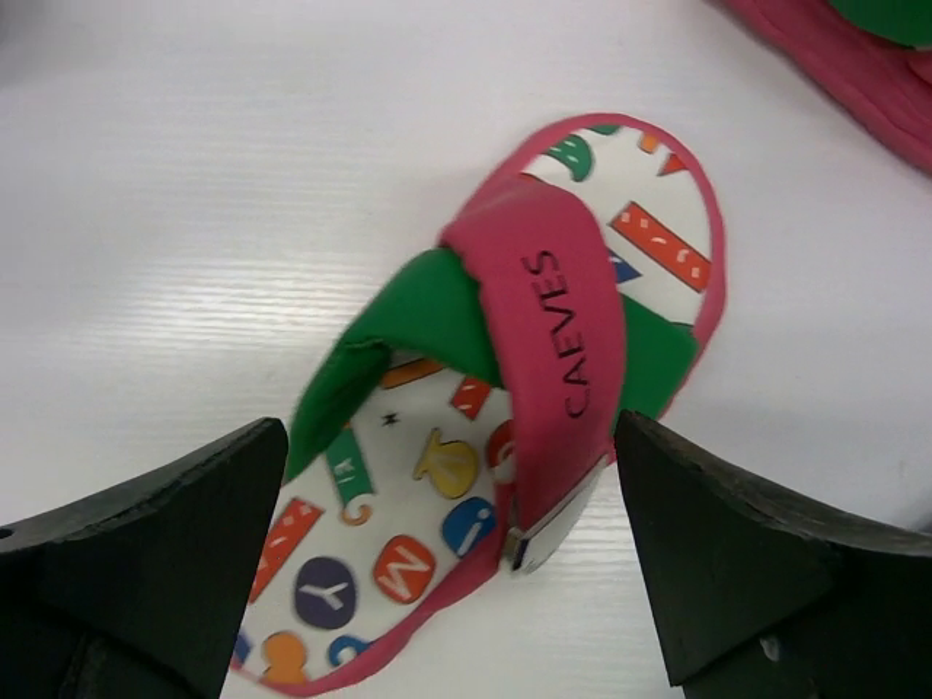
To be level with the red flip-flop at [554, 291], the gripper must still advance 3 cm.
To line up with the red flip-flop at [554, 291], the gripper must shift right.
